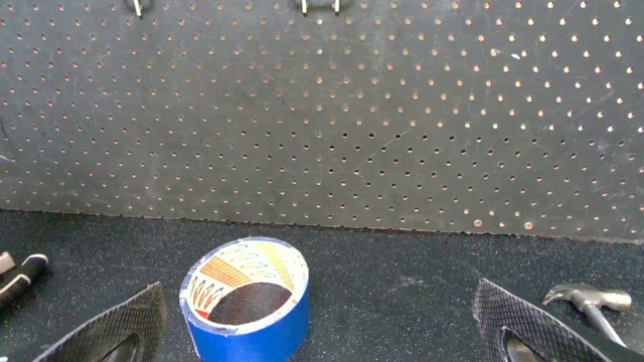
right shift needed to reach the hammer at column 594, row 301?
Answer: yes
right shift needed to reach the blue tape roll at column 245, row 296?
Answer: no
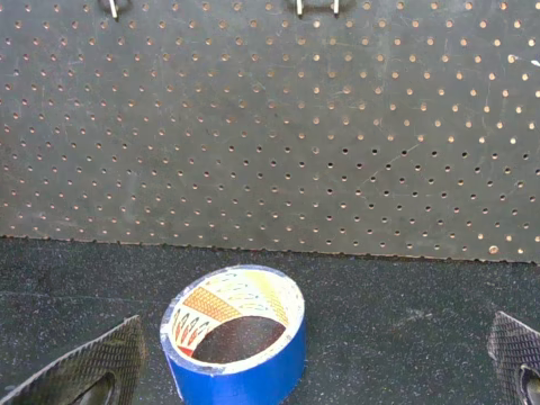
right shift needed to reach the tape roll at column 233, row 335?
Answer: no
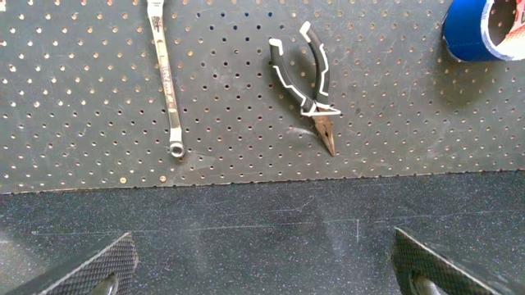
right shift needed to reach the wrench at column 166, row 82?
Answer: no
